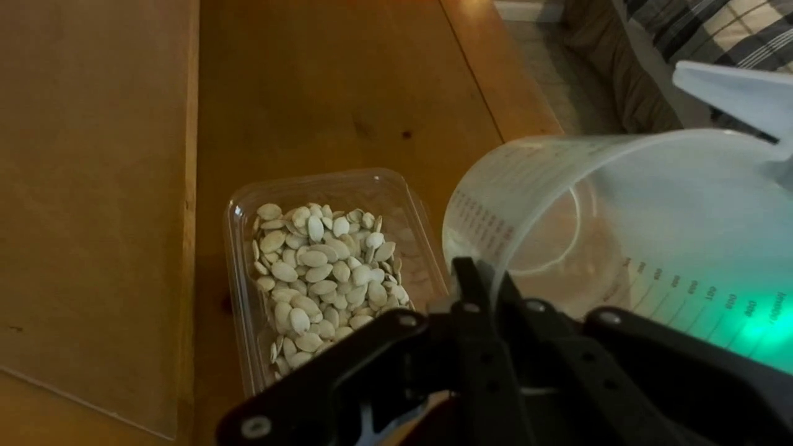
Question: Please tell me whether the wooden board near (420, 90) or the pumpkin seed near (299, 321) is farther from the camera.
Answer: The wooden board.

